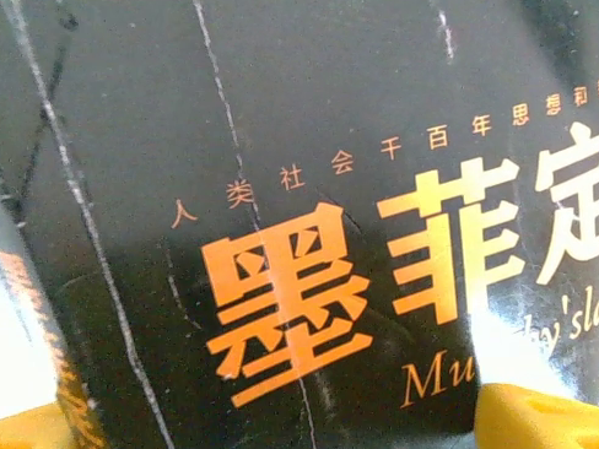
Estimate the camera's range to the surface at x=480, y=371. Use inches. 3.5
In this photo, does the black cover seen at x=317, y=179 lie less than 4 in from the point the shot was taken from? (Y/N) Y
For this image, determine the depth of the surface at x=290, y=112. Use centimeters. 6.4
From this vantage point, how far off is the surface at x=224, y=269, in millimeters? 66
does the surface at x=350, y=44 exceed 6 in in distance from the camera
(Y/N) N
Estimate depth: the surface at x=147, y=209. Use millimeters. 61
